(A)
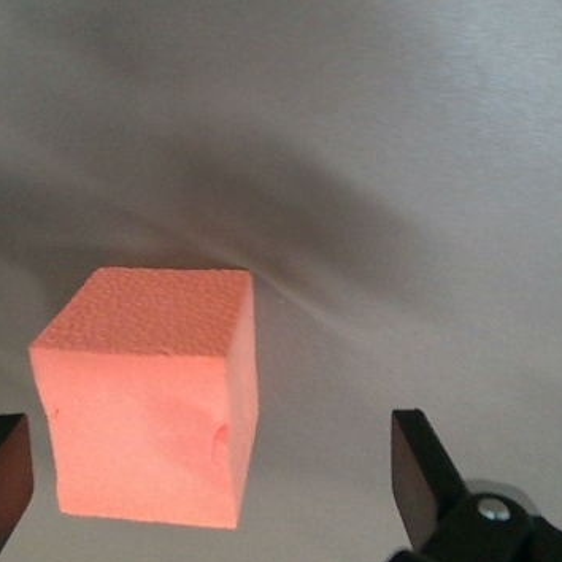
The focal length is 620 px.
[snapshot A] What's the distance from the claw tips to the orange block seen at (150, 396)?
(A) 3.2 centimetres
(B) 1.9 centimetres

B

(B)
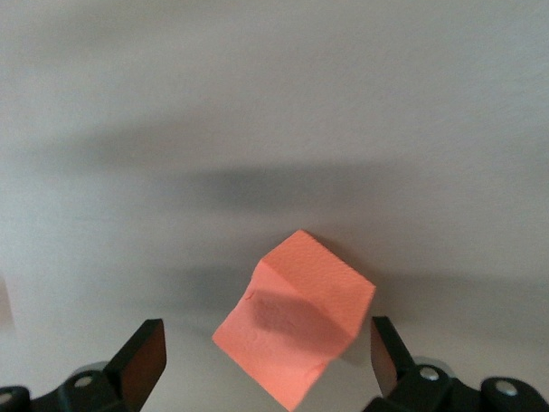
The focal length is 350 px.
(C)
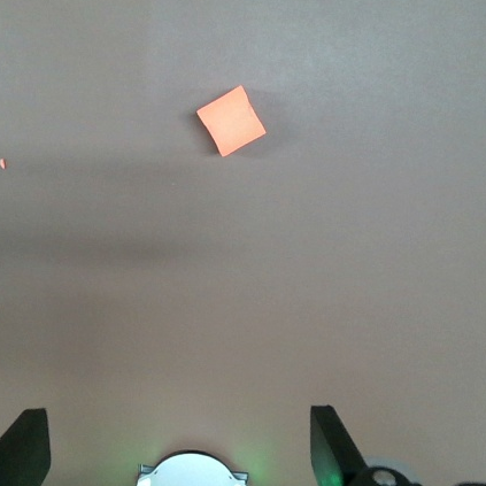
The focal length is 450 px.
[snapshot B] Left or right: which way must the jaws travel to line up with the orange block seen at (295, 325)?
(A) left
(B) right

B

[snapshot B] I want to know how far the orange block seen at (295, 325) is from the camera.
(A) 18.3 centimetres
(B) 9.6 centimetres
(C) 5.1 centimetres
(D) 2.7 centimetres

A

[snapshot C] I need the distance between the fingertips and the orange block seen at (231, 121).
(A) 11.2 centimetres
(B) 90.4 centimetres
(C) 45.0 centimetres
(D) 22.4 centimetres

C

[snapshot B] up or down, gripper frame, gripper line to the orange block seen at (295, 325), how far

1.0 centimetres down.

